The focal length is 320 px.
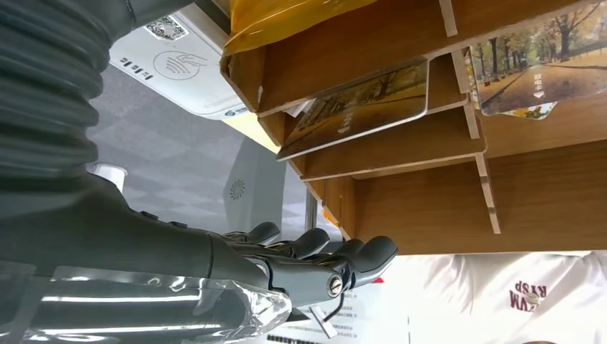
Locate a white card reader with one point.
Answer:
[172,64]

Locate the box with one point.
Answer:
(400,193)

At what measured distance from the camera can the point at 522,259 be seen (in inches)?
27.61
